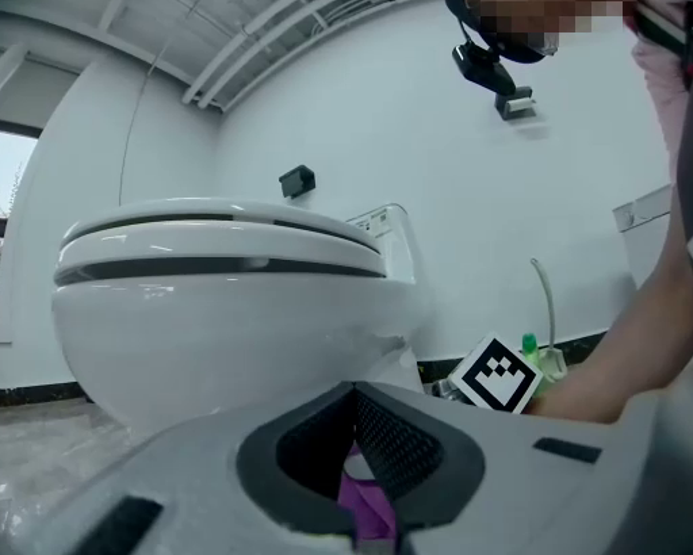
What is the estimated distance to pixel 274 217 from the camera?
14.4cm

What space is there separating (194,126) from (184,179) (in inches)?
26.46

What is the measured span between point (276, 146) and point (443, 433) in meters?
1.623

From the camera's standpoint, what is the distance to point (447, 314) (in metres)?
0.727

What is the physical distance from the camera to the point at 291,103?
1232 mm

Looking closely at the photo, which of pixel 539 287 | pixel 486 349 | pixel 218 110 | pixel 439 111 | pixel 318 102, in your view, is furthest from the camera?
pixel 218 110

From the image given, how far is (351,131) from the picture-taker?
0.973 meters

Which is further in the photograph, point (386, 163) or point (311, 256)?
point (386, 163)

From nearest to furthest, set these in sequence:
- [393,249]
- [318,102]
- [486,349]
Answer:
1. [486,349]
2. [393,249]
3. [318,102]

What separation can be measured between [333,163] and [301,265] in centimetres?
105.2

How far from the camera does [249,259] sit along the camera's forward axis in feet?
0.420

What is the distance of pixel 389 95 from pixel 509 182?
2.544ft

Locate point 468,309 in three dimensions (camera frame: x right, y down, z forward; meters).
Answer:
(0.460, 0.119, 0.689)

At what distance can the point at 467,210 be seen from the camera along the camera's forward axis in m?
0.710

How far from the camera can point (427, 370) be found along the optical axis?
0.737 metres

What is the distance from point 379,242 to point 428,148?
2.038 feet

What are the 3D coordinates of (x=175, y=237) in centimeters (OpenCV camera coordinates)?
(-10.2, -2.4, 10.1)

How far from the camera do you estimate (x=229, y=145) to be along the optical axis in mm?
1591

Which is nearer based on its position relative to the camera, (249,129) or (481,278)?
(481,278)

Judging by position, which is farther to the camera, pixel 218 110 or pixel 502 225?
pixel 218 110

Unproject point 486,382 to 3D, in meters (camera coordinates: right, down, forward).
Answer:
(0.109, 0.082, 0.129)

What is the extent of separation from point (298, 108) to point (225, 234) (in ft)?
5.274

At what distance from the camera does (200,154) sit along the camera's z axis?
5.205ft
